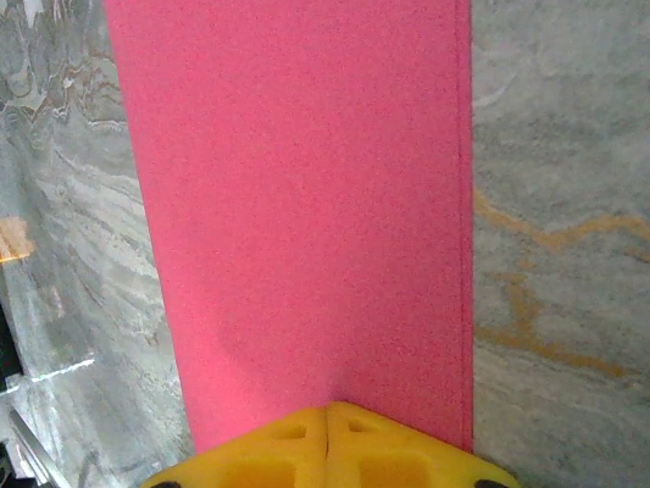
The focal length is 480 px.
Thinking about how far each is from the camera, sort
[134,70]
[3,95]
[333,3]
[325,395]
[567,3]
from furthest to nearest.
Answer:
[3,95] > [134,70] > [325,395] > [333,3] > [567,3]

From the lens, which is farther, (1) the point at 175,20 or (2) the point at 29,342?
(2) the point at 29,342

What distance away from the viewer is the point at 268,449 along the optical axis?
0.238 feet

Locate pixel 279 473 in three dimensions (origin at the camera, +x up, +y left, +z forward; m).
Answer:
(-0.035, 0.007, 0.071)

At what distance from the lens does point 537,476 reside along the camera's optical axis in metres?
0.064

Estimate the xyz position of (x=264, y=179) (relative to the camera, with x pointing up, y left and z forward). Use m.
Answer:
(0.012, 0.012, 0.092)

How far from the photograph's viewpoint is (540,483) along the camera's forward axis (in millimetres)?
64

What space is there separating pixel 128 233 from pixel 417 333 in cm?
11.2

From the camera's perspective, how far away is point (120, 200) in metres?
0.151

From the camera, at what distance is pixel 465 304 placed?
0.066 metres

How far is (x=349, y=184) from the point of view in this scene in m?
0.076

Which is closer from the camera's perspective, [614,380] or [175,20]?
[614,380]

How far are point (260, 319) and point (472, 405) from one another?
5.2 centimetres

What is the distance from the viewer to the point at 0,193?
29.5cm

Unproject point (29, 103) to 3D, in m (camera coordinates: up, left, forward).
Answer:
(0.060, 0.126, 0.201)

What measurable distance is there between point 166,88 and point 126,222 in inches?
2.22

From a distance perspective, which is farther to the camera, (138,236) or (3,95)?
(3,95)

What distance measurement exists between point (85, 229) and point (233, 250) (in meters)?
0.108

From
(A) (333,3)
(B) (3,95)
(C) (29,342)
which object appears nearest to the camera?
(A) (333,3)

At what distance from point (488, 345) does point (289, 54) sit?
55mm

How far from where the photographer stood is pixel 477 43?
56 millimetres

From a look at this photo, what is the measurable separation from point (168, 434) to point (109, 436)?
3.67 inches

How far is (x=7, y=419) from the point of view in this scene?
0.640 m
